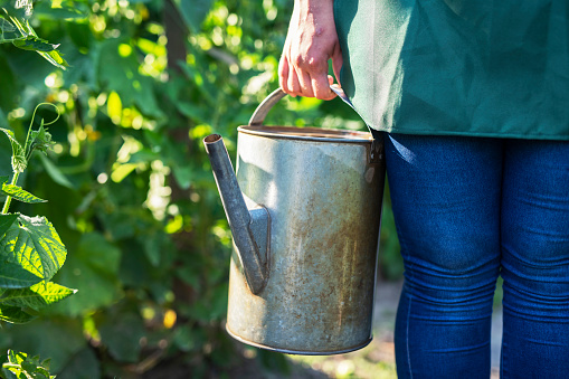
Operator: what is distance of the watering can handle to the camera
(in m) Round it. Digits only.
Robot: 1.5
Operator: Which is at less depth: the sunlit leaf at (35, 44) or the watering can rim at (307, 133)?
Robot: sunlit leaf
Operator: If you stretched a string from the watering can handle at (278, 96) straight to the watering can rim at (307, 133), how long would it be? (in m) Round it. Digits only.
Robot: 0.1
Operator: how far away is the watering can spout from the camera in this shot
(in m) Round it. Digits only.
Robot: 1.3
